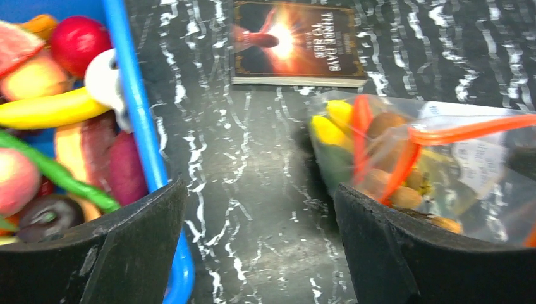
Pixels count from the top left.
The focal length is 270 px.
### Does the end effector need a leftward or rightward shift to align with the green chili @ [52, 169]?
left

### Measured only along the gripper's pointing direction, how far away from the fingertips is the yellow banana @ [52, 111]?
around 15.4 centimetres

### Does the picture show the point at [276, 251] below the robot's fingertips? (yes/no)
yes

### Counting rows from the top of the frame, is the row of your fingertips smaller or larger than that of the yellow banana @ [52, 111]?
larger

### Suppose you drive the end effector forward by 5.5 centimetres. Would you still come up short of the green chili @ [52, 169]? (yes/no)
yes

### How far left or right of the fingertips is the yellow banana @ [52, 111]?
left: 24.1 centimetres

